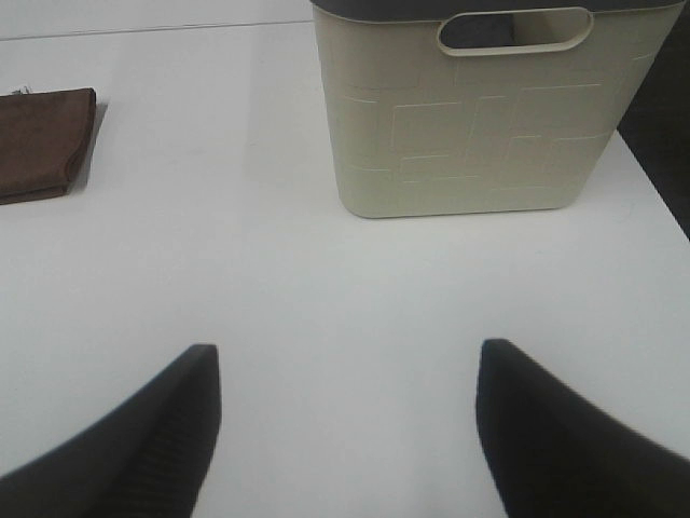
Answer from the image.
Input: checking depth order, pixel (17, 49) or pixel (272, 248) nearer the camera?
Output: Pixel (272, 248)
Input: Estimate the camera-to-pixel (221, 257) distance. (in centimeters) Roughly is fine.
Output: 45 centimeters
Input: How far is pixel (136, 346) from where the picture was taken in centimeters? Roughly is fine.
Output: 40 centimeters
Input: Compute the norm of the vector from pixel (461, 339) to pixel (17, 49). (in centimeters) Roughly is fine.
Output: 63 centimeters
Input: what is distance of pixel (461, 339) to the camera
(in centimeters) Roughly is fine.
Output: 39 centimeters
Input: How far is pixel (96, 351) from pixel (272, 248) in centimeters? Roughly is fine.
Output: 15 centimeters
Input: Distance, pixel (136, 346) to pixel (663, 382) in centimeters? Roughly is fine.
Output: 37 centimeters
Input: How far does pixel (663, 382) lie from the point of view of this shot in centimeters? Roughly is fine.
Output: 37 centimeters
